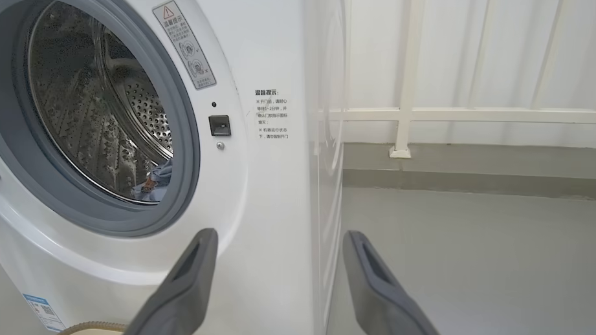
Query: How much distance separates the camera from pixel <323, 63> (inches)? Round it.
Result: Around 13 in.
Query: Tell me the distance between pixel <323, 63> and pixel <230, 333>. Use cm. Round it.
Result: Roughly 39 cm in a straight line.
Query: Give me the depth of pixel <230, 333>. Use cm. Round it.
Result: Somewhere near 44 cm.
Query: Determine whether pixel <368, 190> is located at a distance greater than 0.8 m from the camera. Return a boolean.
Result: True
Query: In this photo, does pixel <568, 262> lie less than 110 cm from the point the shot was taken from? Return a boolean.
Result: True
